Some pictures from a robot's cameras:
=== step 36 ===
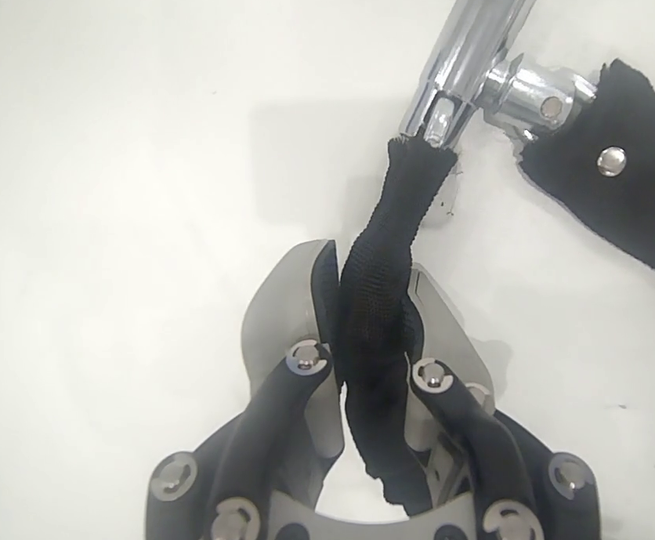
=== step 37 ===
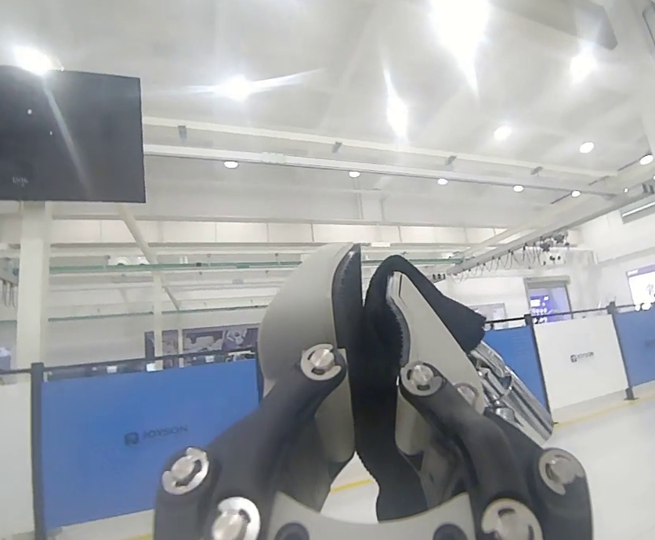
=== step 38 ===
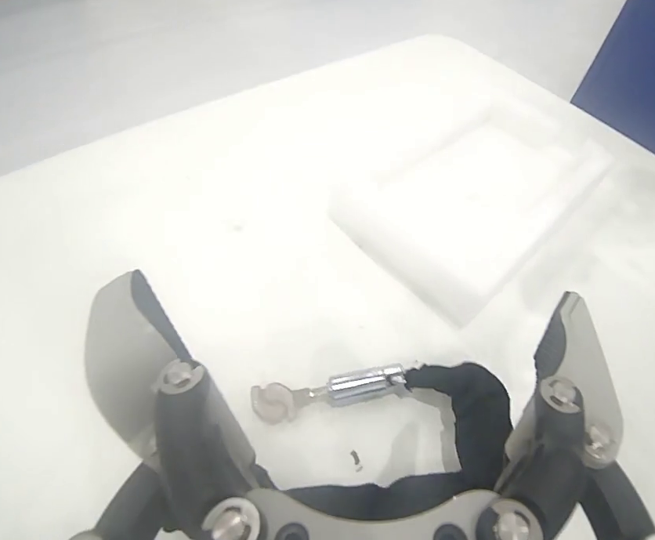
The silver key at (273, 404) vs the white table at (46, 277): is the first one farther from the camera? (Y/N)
N
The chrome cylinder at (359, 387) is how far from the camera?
0.241m
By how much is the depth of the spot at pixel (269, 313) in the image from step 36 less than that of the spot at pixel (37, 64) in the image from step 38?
1.601m
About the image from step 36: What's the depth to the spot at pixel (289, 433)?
0.077m
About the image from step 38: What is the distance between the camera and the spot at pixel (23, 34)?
1.849m
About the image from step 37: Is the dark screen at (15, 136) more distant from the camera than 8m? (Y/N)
N
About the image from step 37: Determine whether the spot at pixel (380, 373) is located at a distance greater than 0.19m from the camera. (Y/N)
N
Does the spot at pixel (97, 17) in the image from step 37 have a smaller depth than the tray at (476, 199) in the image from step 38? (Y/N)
N
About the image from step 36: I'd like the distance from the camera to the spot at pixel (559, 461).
0.068m
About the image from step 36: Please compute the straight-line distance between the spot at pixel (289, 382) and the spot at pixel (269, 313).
0.023m
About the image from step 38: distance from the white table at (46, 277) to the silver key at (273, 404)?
0.201m
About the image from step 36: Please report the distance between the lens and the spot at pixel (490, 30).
0.085m
